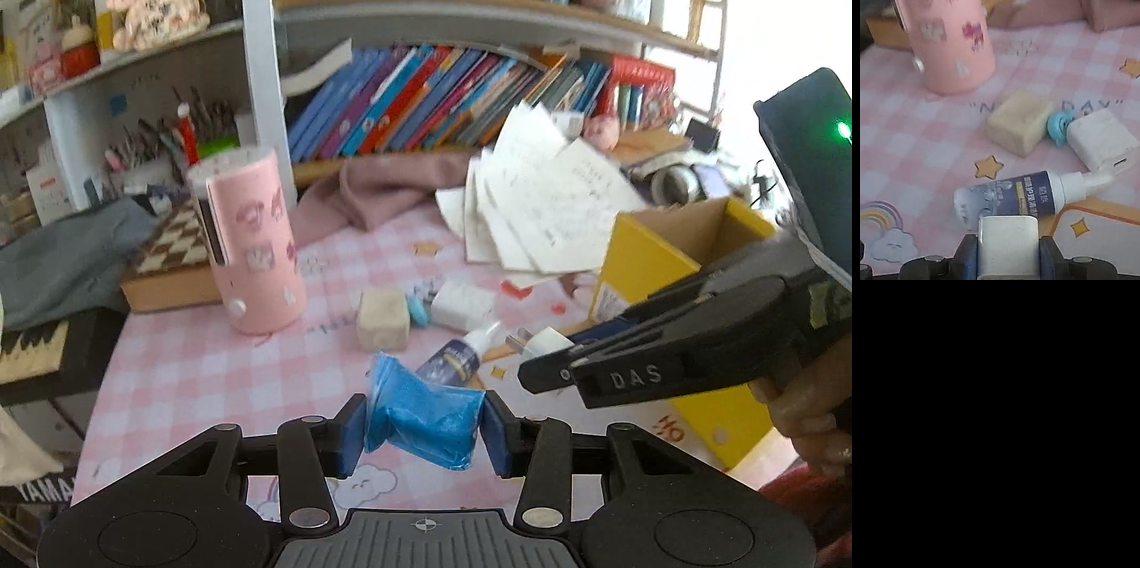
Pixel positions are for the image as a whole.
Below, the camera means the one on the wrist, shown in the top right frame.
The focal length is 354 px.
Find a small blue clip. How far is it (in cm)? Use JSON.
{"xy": [1058, 127], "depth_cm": 30.1}
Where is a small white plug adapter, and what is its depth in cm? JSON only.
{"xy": [1007, 260], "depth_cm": 12.8}
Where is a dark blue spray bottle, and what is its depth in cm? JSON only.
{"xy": [1018, 198], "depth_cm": 24.8}
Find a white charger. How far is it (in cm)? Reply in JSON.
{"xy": [1103, 141], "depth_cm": 27.4}
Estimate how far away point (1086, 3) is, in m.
0.443
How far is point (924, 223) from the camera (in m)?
0.282
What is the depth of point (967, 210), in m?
0.249
